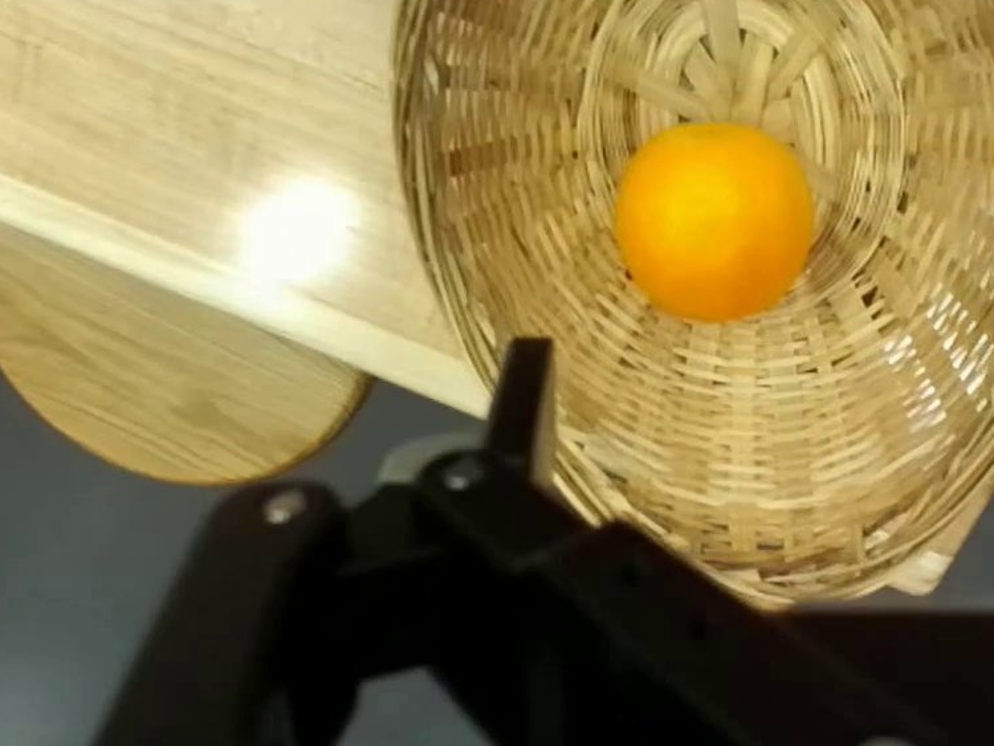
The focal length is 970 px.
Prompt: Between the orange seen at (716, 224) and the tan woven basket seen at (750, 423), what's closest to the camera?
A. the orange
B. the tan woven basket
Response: A

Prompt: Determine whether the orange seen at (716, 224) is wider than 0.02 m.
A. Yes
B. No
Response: A

